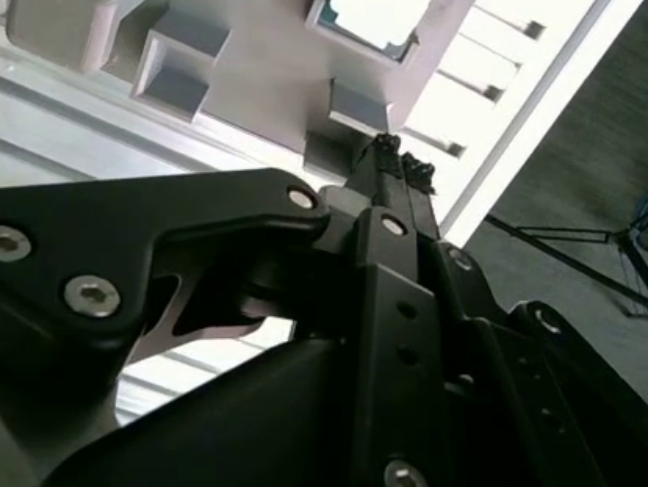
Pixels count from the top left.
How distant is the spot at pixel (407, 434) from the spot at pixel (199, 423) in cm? approximately 2.3 centimetres
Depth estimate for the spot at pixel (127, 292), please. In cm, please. approximately 7.7 centimetres
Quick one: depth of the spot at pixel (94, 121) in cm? approximately 36.4 centimetres
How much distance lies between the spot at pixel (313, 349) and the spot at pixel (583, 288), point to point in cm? approximately 154.0 centimetres
